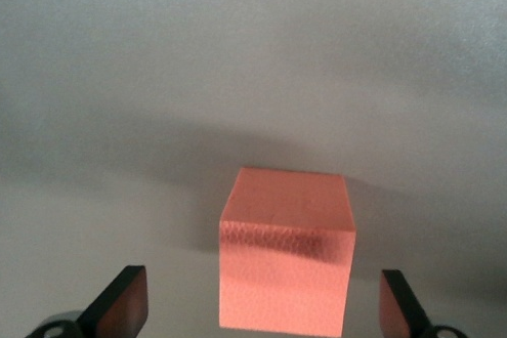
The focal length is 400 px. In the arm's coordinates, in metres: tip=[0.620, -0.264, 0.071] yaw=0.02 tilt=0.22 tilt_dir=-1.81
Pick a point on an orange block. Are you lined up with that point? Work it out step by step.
Orange block: pixel (286, 263)
Spot straight below the gripper: (268, 266)
Gap right in the image: about 0.009 m
Gap up in the image: about 0.002 m
Image right, in the arm's axes = (cos(yaw), sin(yaw)) = (cos(0.02), sin(0.02)) = (1.000, 0.020)
Image up, in the arm's axes = (-sin(yaw), cos(yaw)) = (-0.020, 1.000)
Move = gap right * image right + gap up * image up = 0.009 * (1.000, 0.020) + 0.002 * (-0.020, 1.000) = (0.009, 0.002) m
Goal = tip + move = (0.620, -0.264) + (0.009, 0.002) = (0.629, -0.262) m
Distance to move = sqrt(0.009^2 + 0.002^2) = 0.009 m
Lined up (within 0.02 m)? 0.009 < 0.02, so yes
